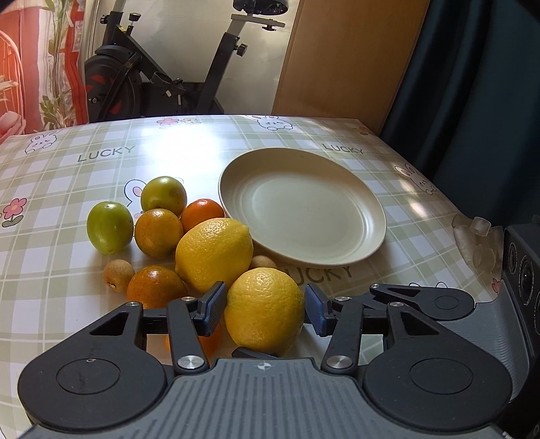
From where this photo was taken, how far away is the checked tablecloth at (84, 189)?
24.6 centimeters
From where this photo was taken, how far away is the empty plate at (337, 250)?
25.1 centimeters
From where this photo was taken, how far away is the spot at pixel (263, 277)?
14.4 centimeters
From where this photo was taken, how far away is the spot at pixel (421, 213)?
34.5 centimeters
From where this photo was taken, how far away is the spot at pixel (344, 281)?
23.2 centimeters
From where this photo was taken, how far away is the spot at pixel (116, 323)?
7.9 centimeters
